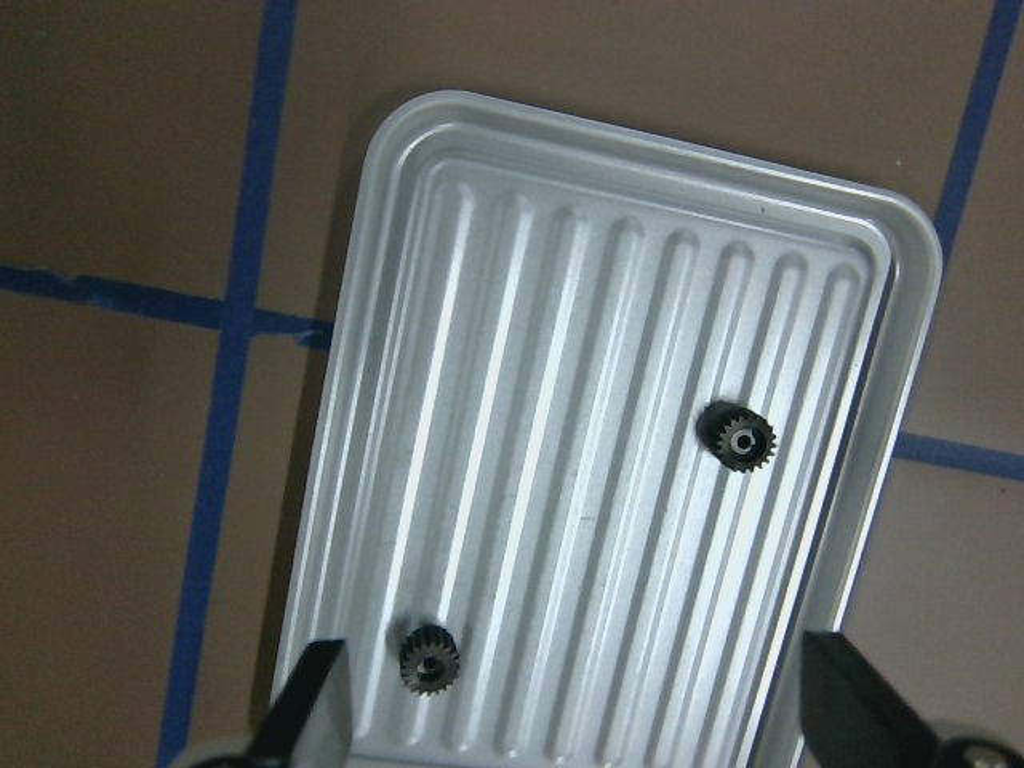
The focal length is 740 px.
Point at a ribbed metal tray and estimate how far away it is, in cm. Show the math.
Pixel: (567, 280)
Opposite edges: (321, 408), (864, 531)
Apparent size = √((864 - 321)² + (531 - 408)²) = 557 px
True size ≈ 20.2 cm
Distance = focal length · true size / apparent size = 740 · 20.2 / 557 = 26.8 cm
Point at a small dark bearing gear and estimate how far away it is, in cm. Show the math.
Pixel: (428, 656)
Opposite edges: (428, 626), (428, 695)
Apparent size = 695 - 626 = 69 px
True size ≈ 2.3 cm
Distance = focal length · true size / apparent size = 740 · 2.3 / 69 = 24.7 cm
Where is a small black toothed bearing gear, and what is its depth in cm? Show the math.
Pixel: (738, 436)
Opposite edges: (709, 407), (766, 463)
Apparent size = √((766 - 709)² + (463 - 407)²) = 80 px
True size ≈ 2.8 cm
Distance = focal length · true size / apparent size = 740 · 2.8 / 80 = 25.9 cm
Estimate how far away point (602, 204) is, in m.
0.25
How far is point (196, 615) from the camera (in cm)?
26.6
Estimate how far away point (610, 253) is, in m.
0.26
